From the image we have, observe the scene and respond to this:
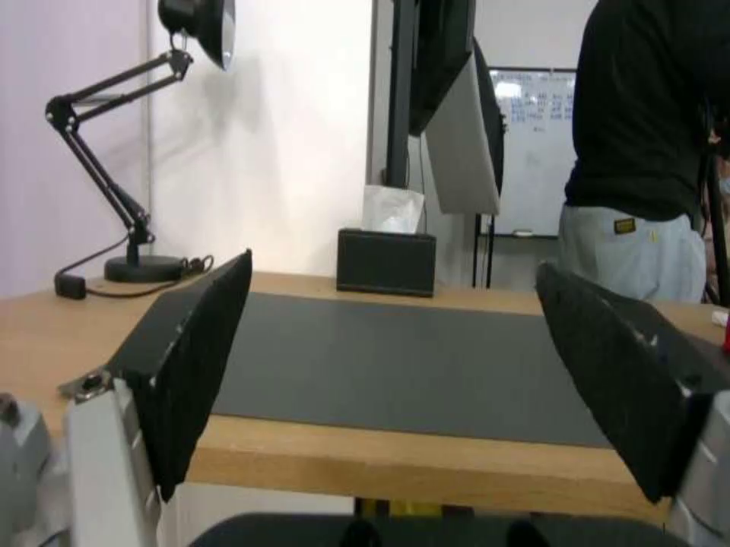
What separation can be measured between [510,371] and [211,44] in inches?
25.64

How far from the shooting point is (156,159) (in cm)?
88.2

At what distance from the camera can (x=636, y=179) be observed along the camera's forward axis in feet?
3.645

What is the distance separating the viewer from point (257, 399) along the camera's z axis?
303mm

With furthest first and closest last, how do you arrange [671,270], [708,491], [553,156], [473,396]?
[553,156]
[671,270]
[473,396]
[708,491]

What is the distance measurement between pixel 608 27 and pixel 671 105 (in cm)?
25.6

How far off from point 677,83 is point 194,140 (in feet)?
4.341

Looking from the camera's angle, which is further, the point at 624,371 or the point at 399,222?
the point at 399,222

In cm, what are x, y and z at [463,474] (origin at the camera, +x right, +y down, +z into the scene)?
(6.6, 9.9, 25.0)

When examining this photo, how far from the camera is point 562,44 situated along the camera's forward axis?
2.839 m

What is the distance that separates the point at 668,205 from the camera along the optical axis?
1.090m

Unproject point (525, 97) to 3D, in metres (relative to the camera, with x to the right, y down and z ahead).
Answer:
(1.243, -1.051, 2.852)

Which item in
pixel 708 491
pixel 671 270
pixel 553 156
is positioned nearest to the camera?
pixel 708 491

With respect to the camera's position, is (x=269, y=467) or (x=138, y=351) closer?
(x=138, y=351)

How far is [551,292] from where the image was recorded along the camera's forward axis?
0.380 ft

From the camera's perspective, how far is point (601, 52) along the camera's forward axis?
116.3 cm

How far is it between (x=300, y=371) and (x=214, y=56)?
0.545m

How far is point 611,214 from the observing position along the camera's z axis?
3.749ft

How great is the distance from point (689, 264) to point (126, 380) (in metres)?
1.431

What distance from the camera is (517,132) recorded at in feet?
9.476

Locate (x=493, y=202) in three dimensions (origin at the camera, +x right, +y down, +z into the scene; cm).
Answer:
(64.0, -28.4, 184.2)

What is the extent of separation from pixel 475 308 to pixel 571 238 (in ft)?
2.632
